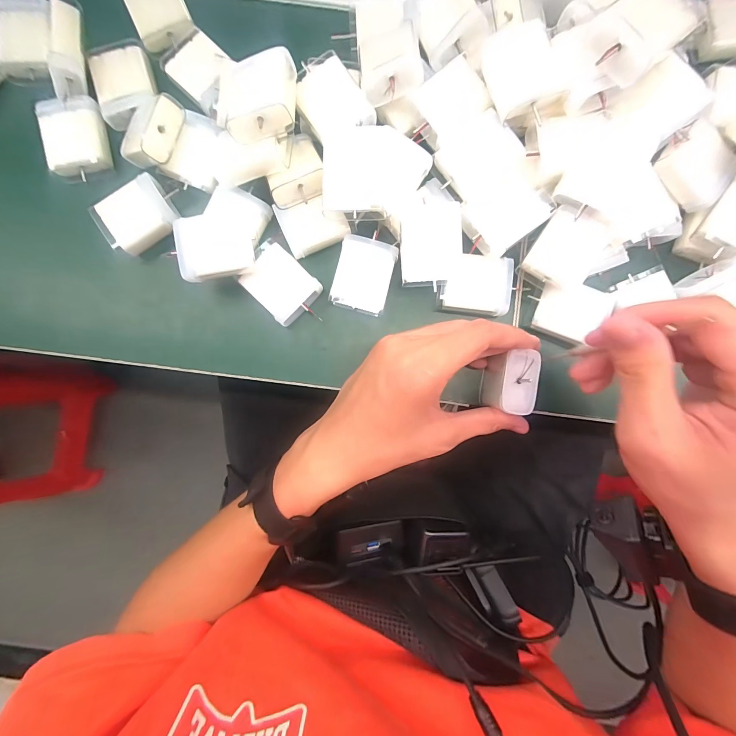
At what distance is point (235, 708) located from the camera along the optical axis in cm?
22.0

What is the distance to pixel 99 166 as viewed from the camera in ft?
0.85

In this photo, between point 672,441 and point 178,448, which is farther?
point 178,448

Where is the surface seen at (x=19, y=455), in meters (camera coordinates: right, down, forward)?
(-0.890, 0.223, 0.884)

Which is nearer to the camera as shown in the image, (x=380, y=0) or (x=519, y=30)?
(x=519, y=30)

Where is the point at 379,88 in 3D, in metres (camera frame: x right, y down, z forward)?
(0.008, -0.191, 0.237)

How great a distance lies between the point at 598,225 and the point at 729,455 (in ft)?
0.53

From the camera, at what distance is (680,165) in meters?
0.25

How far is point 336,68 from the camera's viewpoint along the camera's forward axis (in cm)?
23.3

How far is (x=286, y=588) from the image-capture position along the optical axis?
32.0cm

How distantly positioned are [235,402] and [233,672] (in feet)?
0.84

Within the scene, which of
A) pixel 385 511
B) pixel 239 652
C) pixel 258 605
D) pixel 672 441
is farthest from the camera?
pixel 385 511

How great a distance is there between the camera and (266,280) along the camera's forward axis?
0.25 metres

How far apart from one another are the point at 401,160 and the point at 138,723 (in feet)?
1.26

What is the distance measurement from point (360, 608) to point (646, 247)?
380mm

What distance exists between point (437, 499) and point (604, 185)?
0.34 m

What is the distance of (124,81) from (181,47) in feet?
0.16

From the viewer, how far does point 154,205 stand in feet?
0.81

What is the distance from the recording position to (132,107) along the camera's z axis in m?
0.25

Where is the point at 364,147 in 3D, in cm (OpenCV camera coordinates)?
(-0.2, -14.4, 22.5)

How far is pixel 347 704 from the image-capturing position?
0.22 m

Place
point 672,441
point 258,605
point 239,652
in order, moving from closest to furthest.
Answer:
point 672,441 → point 239,652 → point 258,605

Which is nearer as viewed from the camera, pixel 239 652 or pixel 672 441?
pixel 672 441
